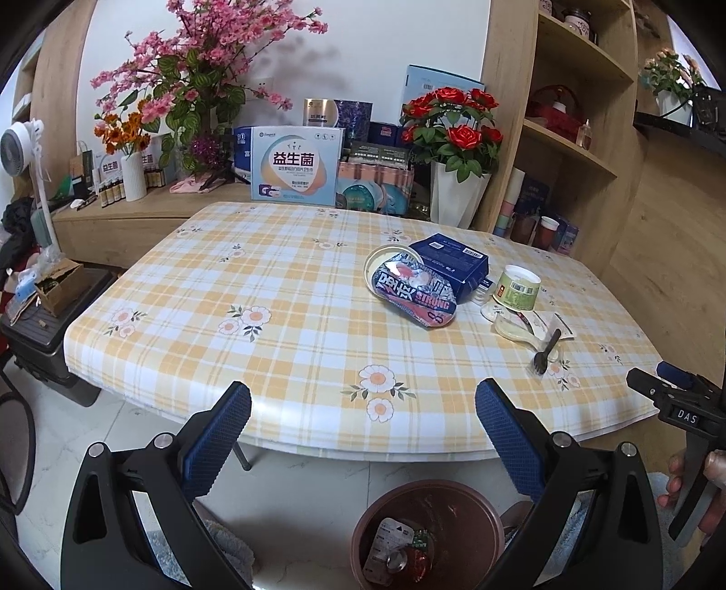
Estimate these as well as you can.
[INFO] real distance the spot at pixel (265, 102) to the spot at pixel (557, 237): 1207 millimeters
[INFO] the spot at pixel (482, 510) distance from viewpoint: 356 millimeters
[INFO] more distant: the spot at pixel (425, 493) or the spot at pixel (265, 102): the spot at pixel (265, 102)
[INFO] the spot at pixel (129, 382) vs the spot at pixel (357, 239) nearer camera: the spot at pixel (129, 382)
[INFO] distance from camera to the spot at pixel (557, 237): 816 millimeters
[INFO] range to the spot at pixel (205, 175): 872 millimeters
